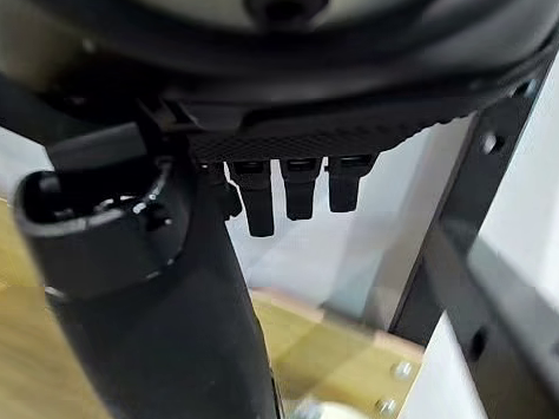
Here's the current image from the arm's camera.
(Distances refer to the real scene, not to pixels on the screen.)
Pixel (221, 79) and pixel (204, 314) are 1.6 inches apart.
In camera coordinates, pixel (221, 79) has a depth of 2.0 inches.
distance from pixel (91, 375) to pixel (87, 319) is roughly 0.6 inches
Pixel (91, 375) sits 2.6 inches from the camera.
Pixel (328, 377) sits 9.4 inches from the camera.
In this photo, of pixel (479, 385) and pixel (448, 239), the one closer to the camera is pixel (479, 385).
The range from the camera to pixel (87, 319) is 2.3 inches.
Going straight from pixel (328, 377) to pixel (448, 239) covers 5.6 inches.
